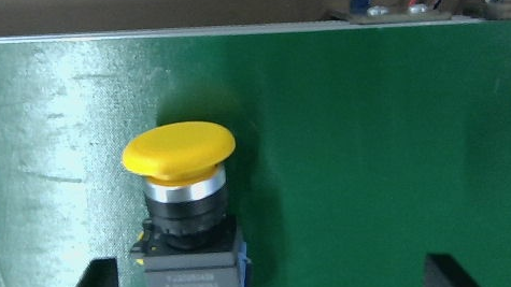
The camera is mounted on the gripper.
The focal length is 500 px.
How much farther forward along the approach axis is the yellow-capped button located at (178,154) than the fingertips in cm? 1.3 centimetres
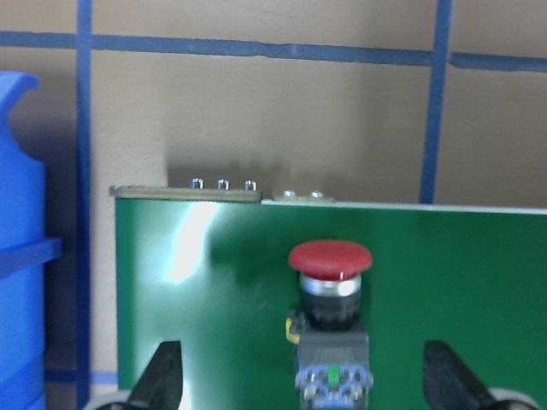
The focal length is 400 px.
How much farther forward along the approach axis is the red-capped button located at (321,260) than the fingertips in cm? 4.7 centimetres
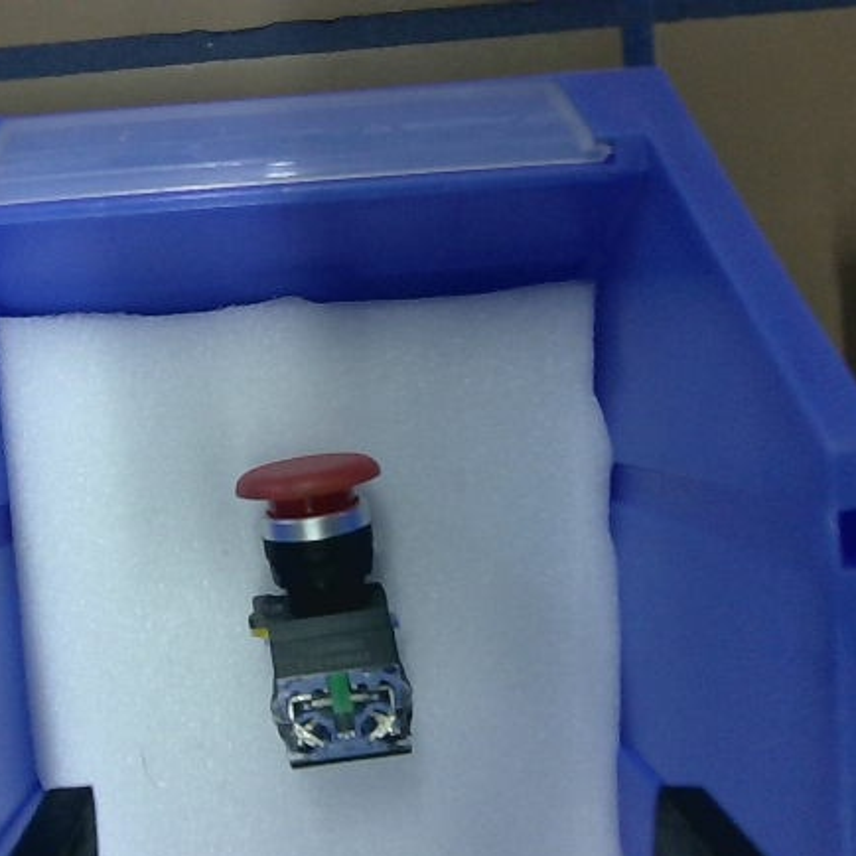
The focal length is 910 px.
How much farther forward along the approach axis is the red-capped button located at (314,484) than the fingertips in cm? 7.3 centimetres
